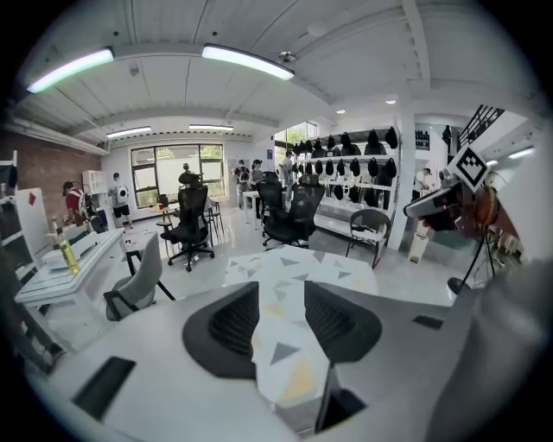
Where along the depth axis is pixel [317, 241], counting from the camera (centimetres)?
About 225.7 cm.
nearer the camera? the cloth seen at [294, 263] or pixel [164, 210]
The cloth seen at [294, 263].
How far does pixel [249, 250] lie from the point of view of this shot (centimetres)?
About 194.0 cm.
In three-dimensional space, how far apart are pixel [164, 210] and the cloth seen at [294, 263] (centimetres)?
About 211.7 cm.
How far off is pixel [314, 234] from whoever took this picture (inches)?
About 99.8 in.
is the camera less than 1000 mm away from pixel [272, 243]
Nope.
